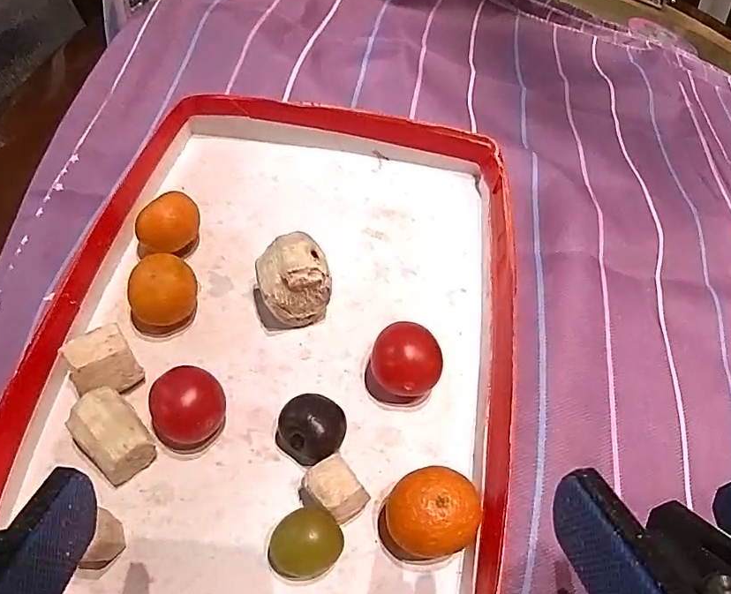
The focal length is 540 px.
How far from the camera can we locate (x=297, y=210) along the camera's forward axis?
0.303m

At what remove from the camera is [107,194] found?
0.301 m

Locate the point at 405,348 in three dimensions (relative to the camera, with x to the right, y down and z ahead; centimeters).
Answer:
(1.7, 2.1, 22.6)

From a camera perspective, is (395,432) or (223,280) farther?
(223,280)

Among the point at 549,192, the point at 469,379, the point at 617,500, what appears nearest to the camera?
the point at 617,500

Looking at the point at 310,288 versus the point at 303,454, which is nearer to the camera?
the point at 303,454

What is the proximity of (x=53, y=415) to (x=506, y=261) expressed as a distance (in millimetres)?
228

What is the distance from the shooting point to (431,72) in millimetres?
378

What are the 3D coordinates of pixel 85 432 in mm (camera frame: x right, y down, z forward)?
(-111, 54, 190)

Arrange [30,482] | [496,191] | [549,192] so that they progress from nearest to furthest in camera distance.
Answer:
[30,482], [496,191], [549,192]

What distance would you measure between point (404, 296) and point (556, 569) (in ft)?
0.493

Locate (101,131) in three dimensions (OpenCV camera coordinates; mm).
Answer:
(-174, -113, 320)

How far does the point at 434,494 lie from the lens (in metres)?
0.185

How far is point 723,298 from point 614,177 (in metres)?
0.115

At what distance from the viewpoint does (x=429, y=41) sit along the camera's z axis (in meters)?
0.417

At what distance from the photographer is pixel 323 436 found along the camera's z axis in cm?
20.6

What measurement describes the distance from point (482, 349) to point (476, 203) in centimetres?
10.3

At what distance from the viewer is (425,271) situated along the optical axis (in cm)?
28.5

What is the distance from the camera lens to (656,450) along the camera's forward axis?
0.770ft

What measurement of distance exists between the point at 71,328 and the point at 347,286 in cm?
13.9

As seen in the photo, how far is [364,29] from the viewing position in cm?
40.5

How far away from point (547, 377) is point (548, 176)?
0.150m

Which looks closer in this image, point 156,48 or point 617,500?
point 617,500
